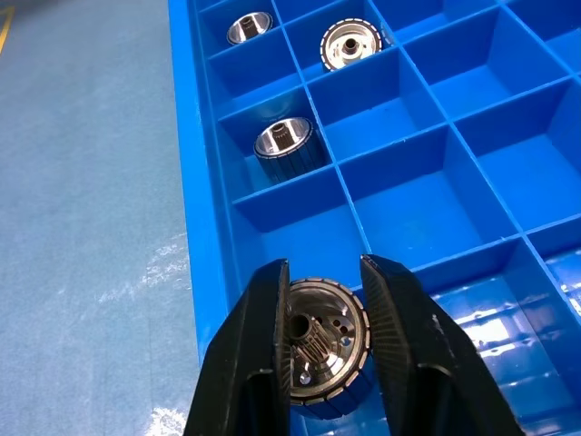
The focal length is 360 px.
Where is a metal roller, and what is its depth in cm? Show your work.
Pixel: (331, 381)
Opposite edges: (328, 280), (332, 418)
Size in pixels = √((332 − 328)² + (418 − 280)²) = 138 px
Real size ≈ 3.9 cm
Distance from the camera = focal length × real size / size in pixels = 360 × 3.9 / 138 = 10.2 cm
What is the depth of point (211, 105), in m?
0.19
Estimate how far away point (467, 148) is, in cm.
14.6
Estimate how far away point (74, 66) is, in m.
0.34
